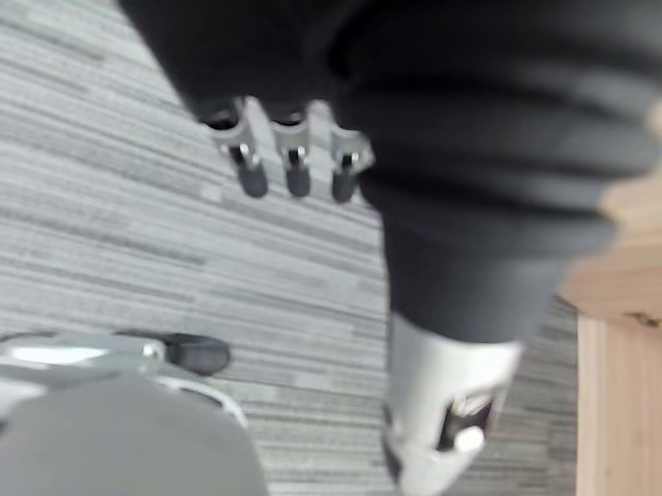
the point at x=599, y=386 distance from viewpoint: 86.8 centimeters
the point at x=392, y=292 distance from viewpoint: 7.2 centimeters
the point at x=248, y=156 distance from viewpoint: 15.0 centimeters
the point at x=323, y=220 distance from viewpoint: 68.9 centimeters
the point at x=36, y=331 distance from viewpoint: 47.4 centimeters
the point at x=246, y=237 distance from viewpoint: 61.8 centimeters
